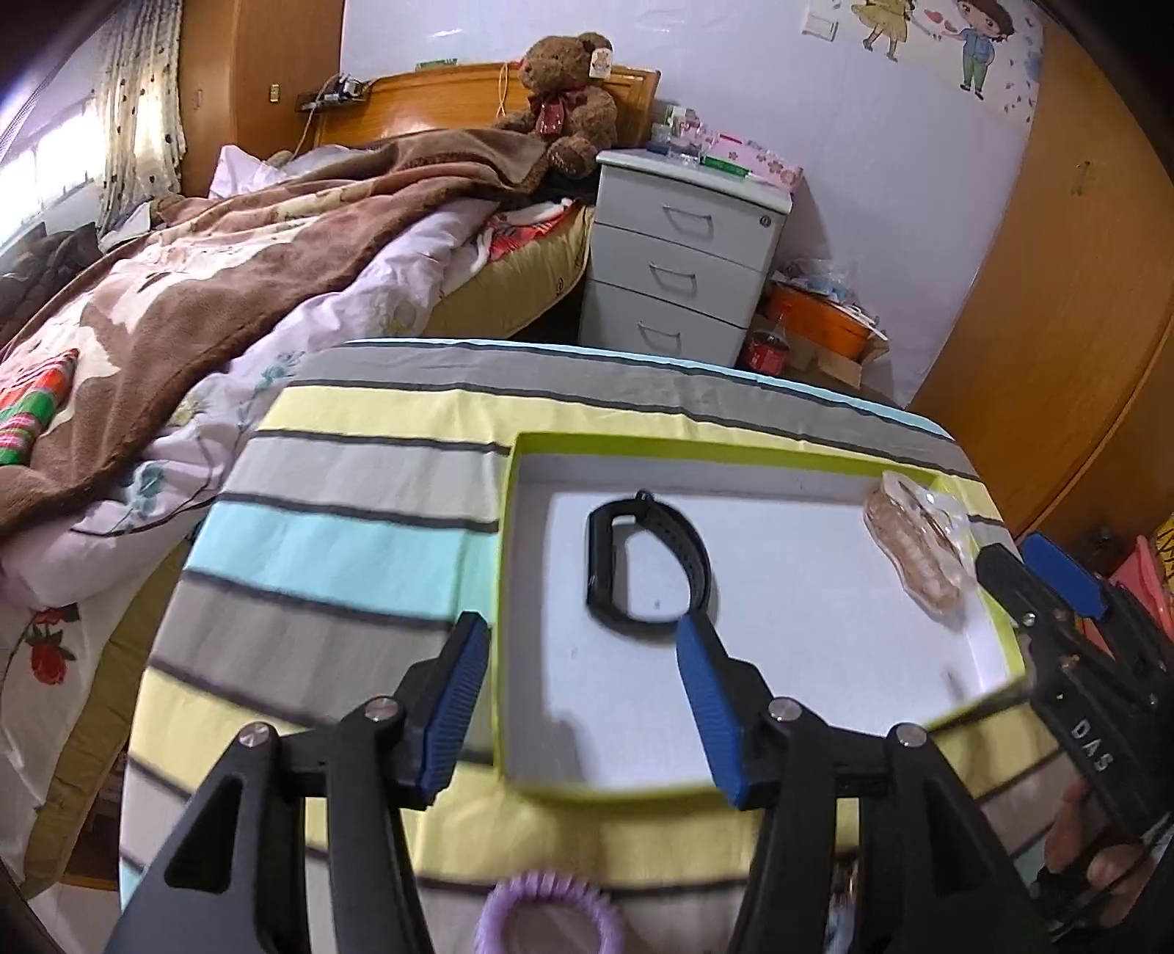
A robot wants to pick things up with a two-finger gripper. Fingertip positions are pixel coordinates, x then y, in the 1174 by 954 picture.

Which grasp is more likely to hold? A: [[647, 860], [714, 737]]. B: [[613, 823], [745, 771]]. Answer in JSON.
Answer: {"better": "A", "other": "finger_hits_object"}

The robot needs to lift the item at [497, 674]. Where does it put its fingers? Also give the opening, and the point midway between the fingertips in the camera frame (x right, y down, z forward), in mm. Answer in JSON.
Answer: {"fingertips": [[534, 834], [588, 753]], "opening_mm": 36, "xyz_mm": [-6, 98, 131]}

